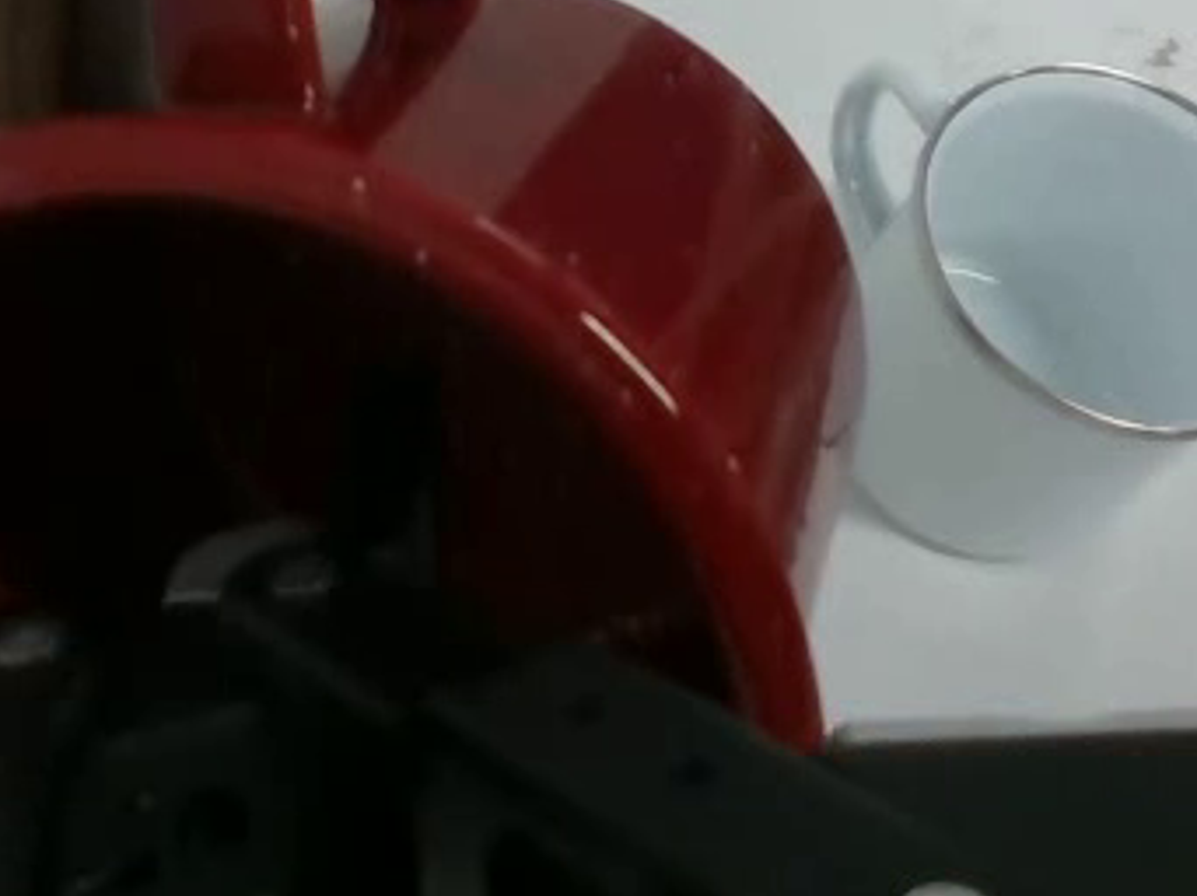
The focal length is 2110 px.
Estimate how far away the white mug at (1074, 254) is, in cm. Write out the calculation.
Real span ≈ 9.7 cm
Edges: (1074, 68), (1074, 533)
Apparent span = 533 − 68 = 465 px
Depth = focal length × real span / apparent span = 2110 × 9.7 / 465 = 44.0 cm
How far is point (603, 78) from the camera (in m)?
0.196
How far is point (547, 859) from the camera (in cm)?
11.0
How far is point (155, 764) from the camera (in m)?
0.121
